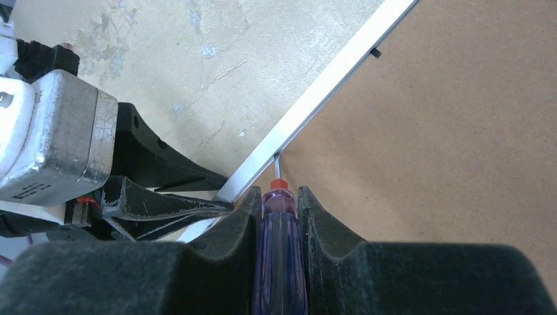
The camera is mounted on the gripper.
1. how far apart the screwdriver near (x=279, y=256) and pixel (x=177, y=155)
In cm, please. No need to be exact. Format: JSON
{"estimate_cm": 14}
2. Depth to the screwdriver near (x=279, y=256), please. In cm, please. No need to be exact. Format: JSON
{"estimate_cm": 10}
3. What depth does the camera see pixel (x=69, y=166) at in cm? No need to be exact. Format: JSON
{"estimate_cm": 10}
4. closer one? pixel (x=73, y=256) / pixel (x=377, y=72)
Format: JSON
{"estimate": "pixel (x=73, y=256)"}
5. Depth-wise, which is further back, pixel (x=177, y=155) or pixel (x=73, y=189)? Format: JSON
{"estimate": "pixel (x=177, y=155)"}
6. Estimate how far pixel (x=38, y=82) lies from pixel (x=69, y=166) in the physical scene. In cm, please. No need to be exact. Format: JSON
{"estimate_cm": 3}
7. Say the depth of pixel (x=38, y=82). In cm, please. No need to be exact. Format: JSON
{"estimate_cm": 10}
8. distance camera pixel (x=203, y=137)
In cm, please. No need to be exact. Format: JSON
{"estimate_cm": 28}
